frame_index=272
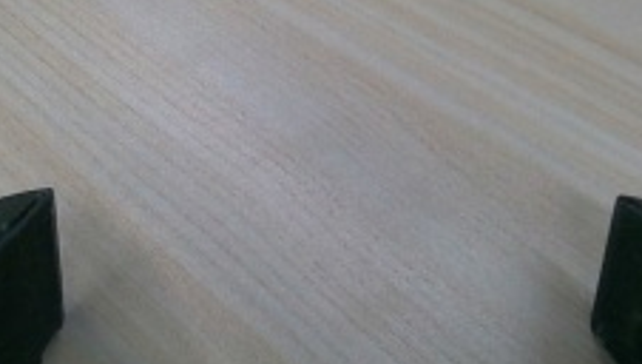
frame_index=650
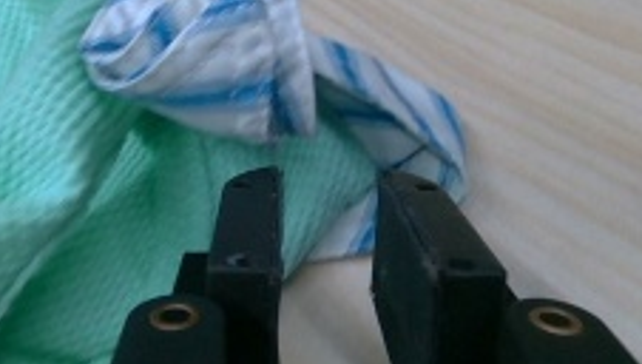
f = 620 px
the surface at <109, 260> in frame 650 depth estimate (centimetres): 12.1
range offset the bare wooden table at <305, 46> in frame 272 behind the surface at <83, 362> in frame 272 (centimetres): 3.2
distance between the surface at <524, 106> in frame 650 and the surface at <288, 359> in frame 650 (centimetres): 8.5
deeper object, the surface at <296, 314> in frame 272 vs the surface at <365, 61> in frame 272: surface at <365, 61> in frame 272
